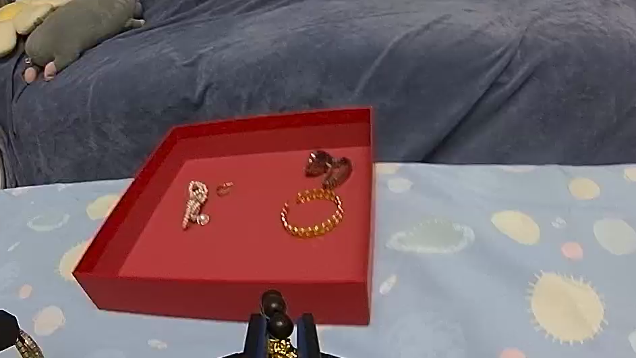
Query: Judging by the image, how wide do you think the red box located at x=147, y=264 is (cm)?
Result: 25 cm
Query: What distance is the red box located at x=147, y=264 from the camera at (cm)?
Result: 38 cm
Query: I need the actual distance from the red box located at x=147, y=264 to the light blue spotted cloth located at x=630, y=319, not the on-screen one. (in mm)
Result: 426 mm
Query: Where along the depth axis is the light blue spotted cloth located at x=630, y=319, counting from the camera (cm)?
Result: 22 cm
